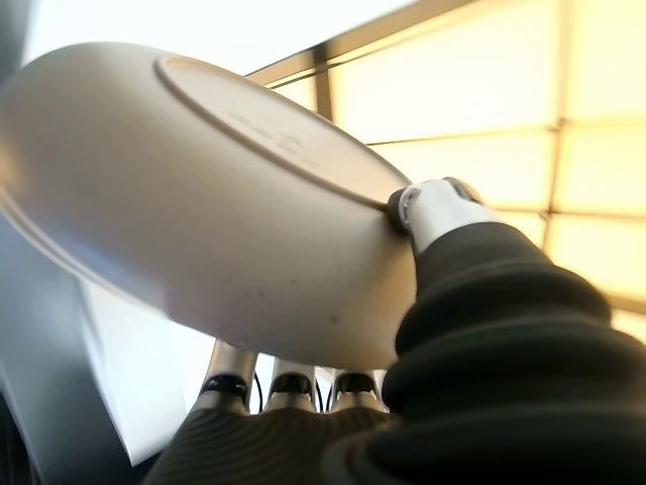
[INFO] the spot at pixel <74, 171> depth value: 8 cm
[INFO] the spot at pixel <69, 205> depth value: 8 cm
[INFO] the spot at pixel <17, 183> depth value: 8 cm
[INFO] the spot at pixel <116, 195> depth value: 8 cm
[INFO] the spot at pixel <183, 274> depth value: 9 cm
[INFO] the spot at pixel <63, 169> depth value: 8 cm
